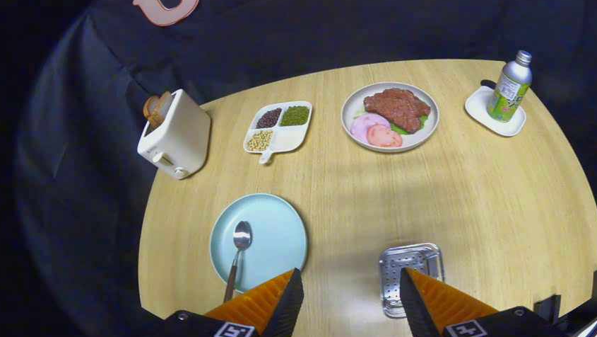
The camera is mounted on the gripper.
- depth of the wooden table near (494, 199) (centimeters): 28.6
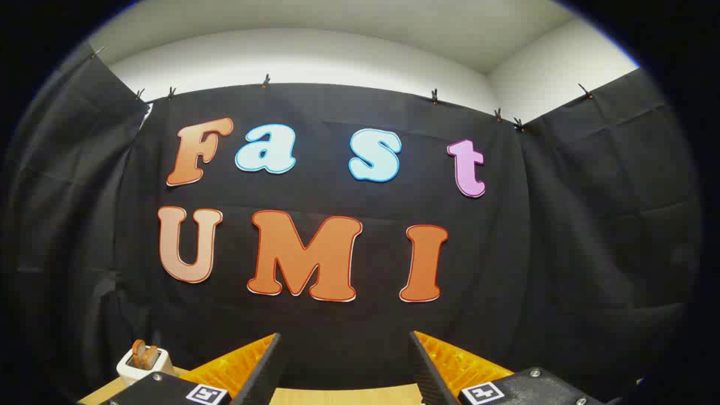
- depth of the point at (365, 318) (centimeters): 74.4
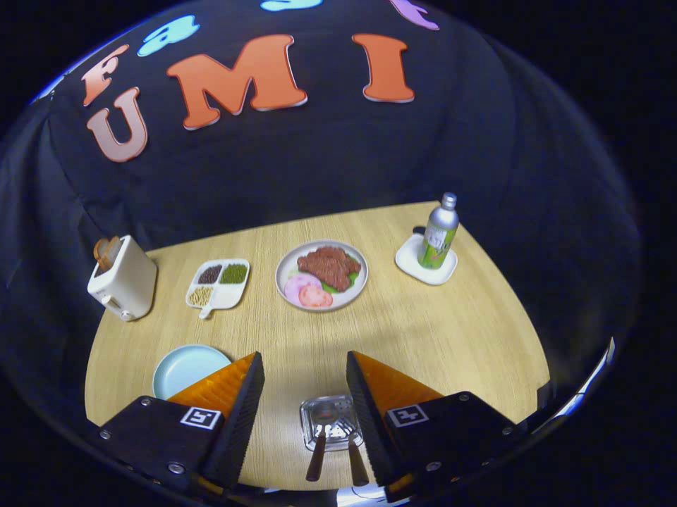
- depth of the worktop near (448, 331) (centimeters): 39.2
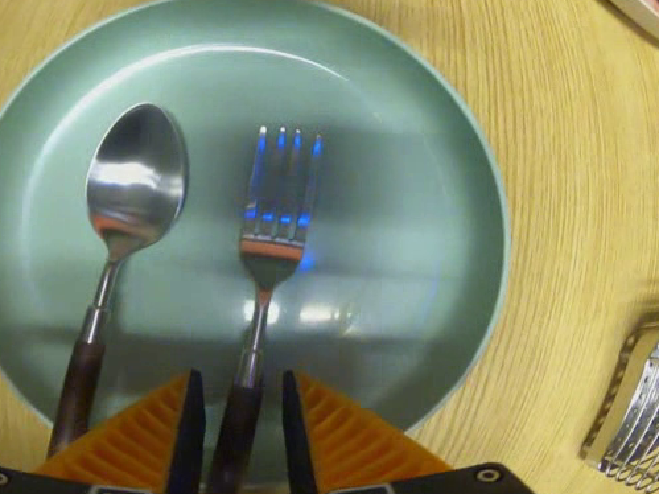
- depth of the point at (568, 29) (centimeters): 20.0
